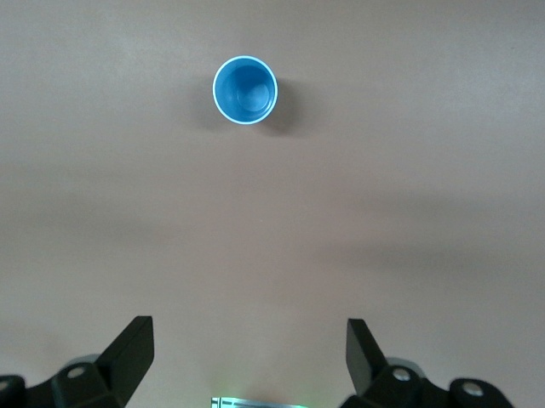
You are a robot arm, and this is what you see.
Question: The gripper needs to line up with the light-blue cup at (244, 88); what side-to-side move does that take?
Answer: The side offset from the fingertips to the light-blue cup at (244, 88) works out to 1.2 inches left.

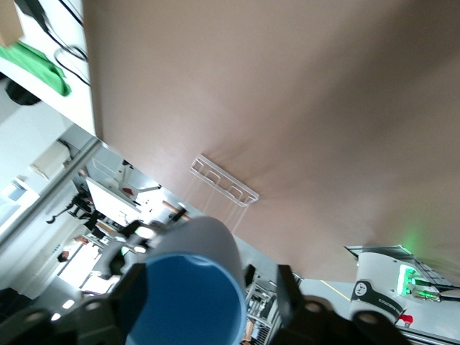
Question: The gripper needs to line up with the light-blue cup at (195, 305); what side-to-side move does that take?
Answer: The side offset from the fingertips to the light-blue cup at (195, 305) works out to 0.7 inches left.

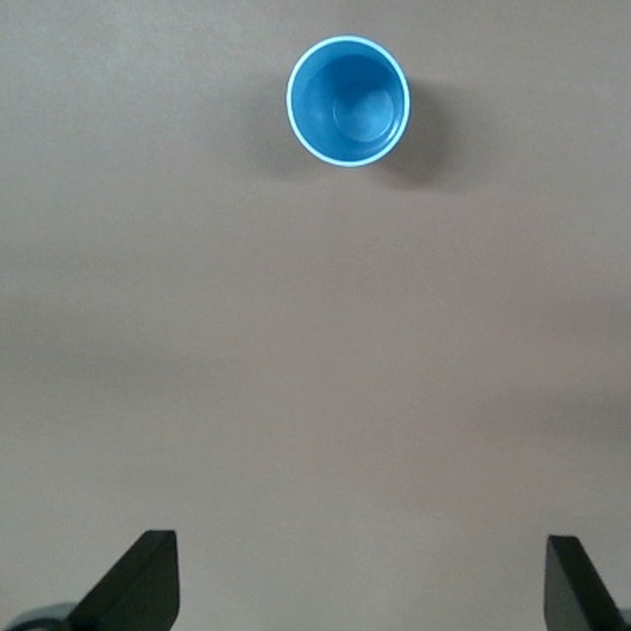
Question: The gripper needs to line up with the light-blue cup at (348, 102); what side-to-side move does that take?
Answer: The side offset from the fingertips to the light-blue cup at (348, 102) works out to 1.3 inches left.

